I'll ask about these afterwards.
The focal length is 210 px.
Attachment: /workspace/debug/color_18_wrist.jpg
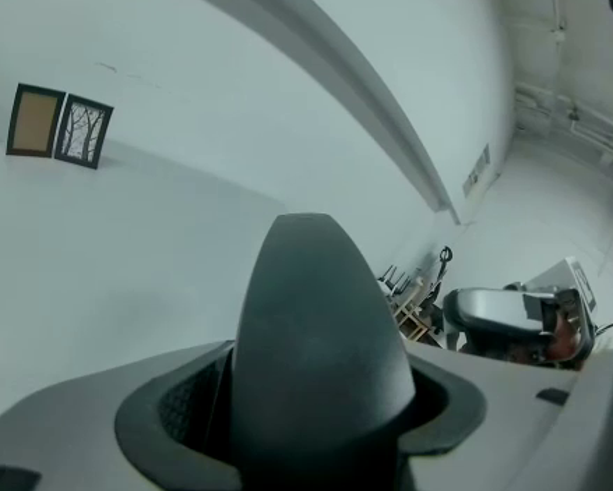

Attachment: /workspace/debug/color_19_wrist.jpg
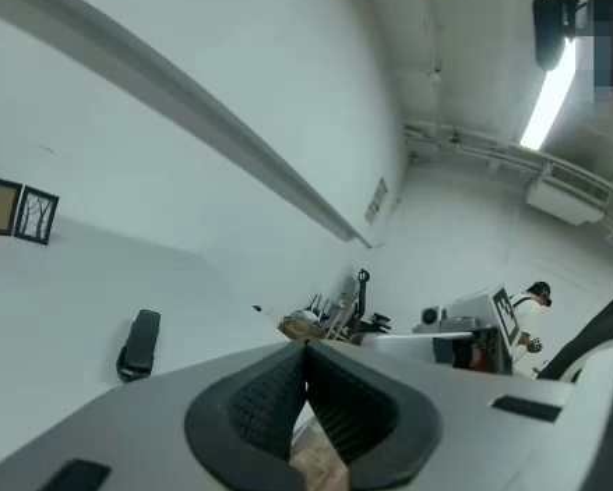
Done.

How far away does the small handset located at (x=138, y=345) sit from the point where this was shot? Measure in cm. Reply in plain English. 27.1 cm from the camera.
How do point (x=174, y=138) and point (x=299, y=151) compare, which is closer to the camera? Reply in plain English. Going with point (x=174, y=138).
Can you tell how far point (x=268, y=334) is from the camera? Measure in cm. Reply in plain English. About 67.6 cm from the camera.
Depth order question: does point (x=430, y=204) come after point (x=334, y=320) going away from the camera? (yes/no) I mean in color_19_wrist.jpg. Yes
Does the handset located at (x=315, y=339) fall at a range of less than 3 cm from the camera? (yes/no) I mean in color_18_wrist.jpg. No
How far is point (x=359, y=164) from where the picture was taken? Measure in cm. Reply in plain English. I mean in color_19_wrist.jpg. Looks like 173.4 cm.
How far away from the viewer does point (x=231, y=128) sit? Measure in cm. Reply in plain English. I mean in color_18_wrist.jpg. Close to 68.5 cm.
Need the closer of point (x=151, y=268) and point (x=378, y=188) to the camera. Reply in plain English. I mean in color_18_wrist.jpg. It looks like point (x=151, y=268) is nearer.
